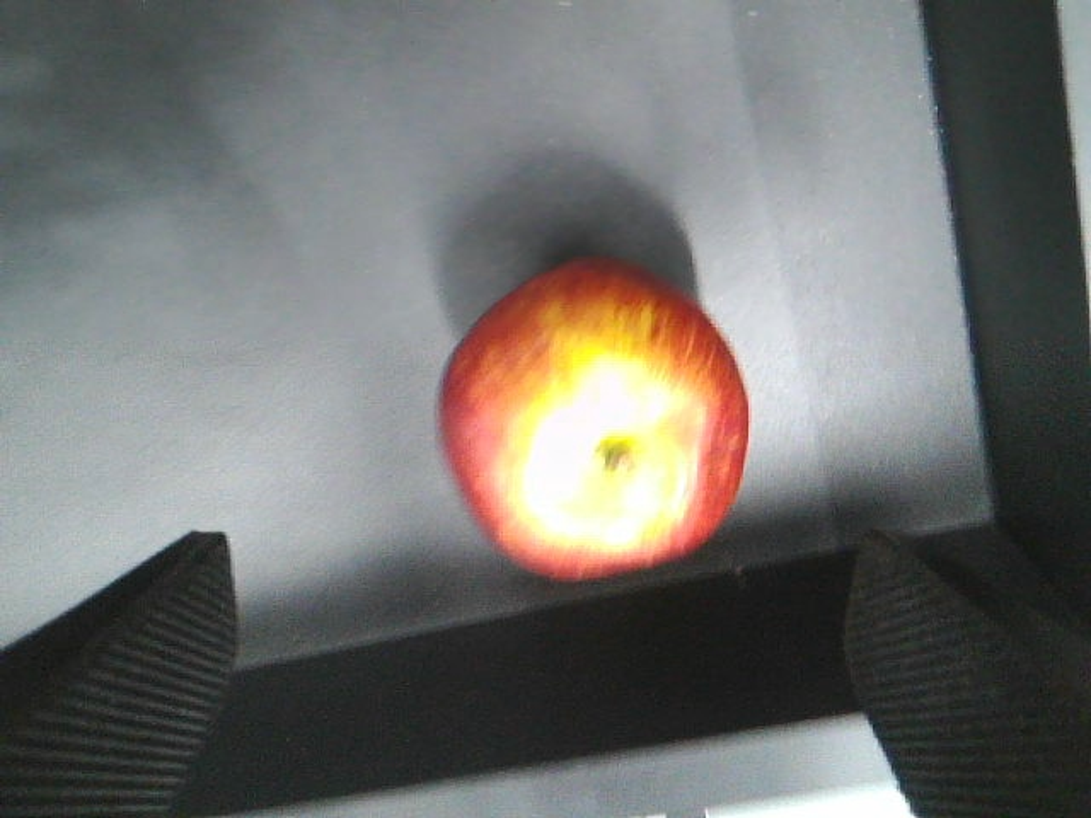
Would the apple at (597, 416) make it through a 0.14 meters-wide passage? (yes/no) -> yes
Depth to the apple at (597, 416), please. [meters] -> 0.173 meters
